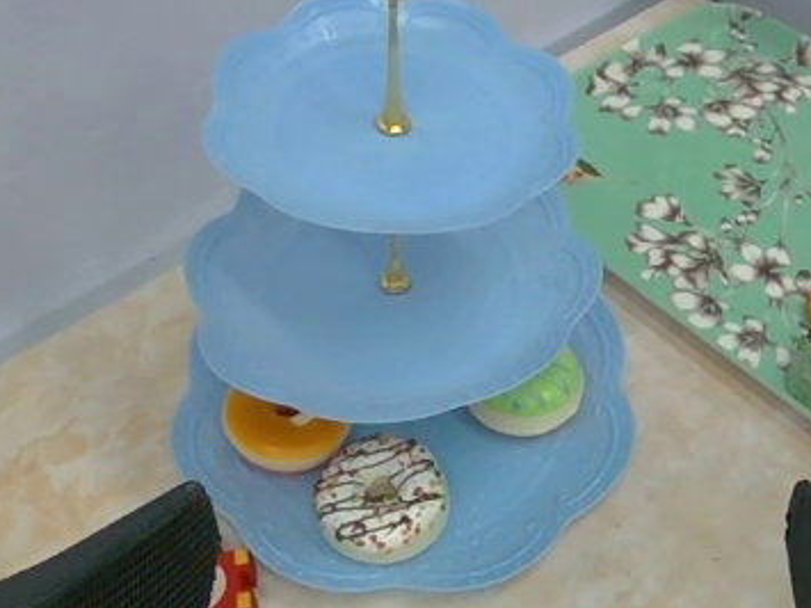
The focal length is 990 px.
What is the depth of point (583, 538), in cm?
53.0
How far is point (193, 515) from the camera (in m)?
0.138
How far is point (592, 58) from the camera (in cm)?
79.9
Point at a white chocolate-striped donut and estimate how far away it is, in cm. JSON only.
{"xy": [380, 494], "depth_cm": 50.6}
